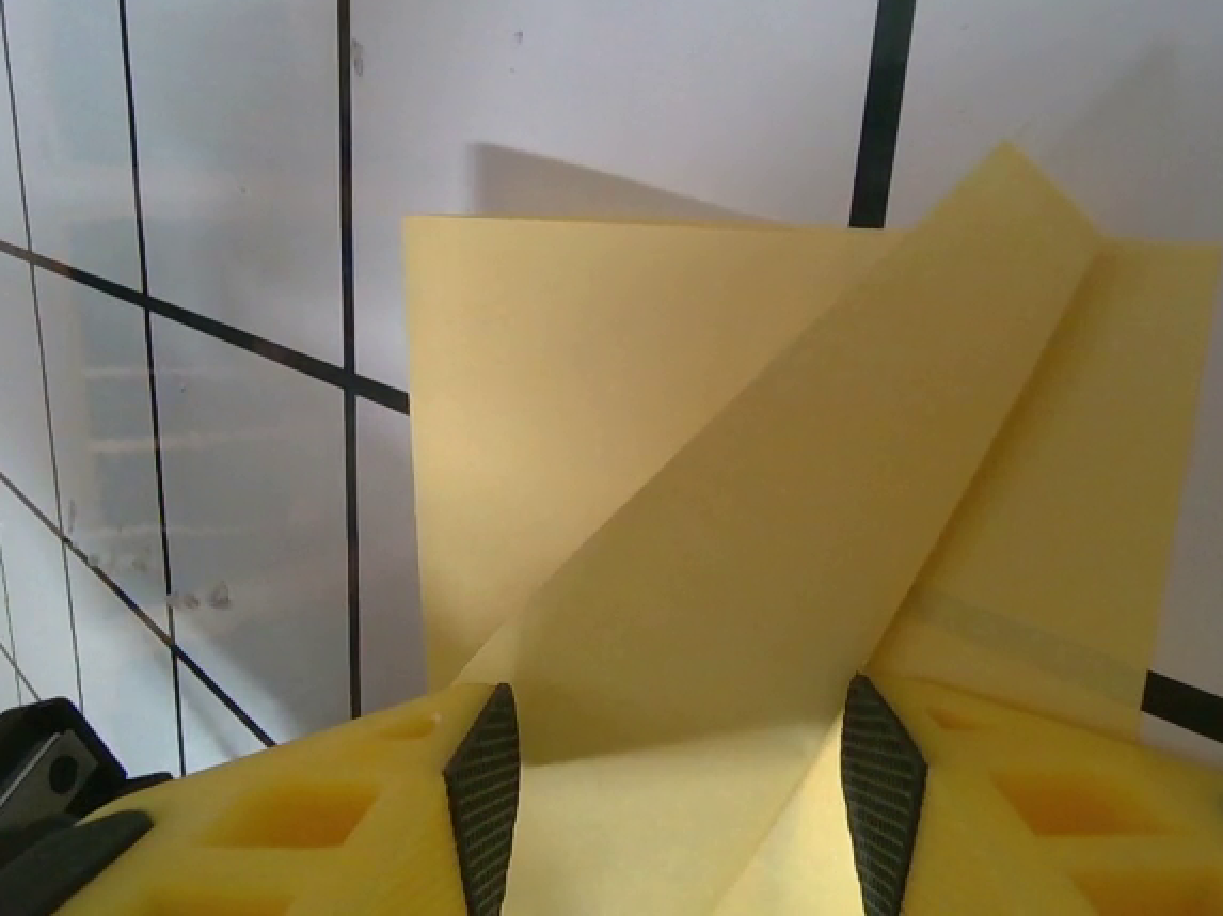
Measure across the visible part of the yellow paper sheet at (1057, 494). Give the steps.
Physical span: about 4.5 cm
Endpoints: (1003, 699), (1124, 243)
Span in the image = sqrt((1124 - 1003)^2 + (699 - 243)^2) = 472 px
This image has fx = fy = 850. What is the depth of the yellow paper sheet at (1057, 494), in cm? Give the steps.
Distance = focal length * physical span / span in the image = 850 * 4.5 / 472 = 8.1 cm
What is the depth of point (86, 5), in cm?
21.4
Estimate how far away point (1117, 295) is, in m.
0.07
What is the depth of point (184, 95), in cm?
18.4
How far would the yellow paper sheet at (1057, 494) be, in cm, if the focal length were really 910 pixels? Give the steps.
Distance = focal length * physical span / span in the image = 910 * 4.5 / 472 = 8.7 cm
